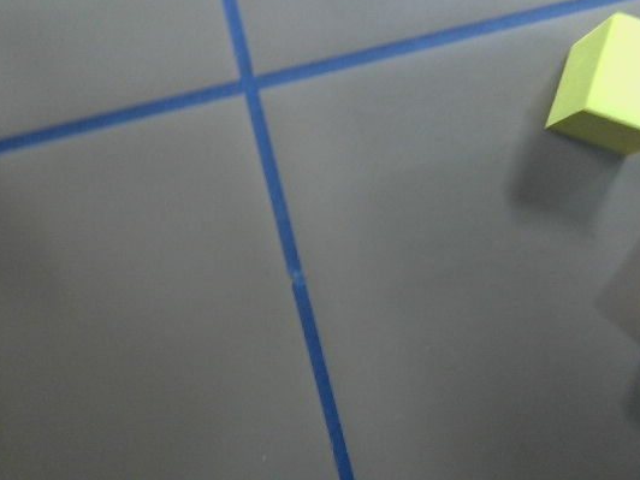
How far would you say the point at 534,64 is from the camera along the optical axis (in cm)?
38.4

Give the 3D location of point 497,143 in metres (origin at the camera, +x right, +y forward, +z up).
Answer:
(0.123, 0.385, 0.067)

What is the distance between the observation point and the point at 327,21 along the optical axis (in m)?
0.384

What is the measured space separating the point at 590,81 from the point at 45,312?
383mm

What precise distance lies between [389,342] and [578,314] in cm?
13.4

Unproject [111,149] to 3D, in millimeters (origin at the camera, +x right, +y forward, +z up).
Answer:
(-142, 387, 62)

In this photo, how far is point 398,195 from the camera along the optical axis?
0.386 metres

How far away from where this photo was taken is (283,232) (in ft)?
1.271

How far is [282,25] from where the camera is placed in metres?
0.385

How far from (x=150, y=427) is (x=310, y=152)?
21.9cm

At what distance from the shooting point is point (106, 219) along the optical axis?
0.388m

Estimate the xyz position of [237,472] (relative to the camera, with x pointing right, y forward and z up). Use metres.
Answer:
(-0.057, 0.390, -0.160)

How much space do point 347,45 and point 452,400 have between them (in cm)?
25.7

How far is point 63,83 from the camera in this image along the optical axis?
38.6cm

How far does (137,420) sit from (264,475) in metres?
0.095

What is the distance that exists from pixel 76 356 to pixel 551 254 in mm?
336

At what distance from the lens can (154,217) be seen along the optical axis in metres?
0.388

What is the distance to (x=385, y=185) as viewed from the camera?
386 millimetres
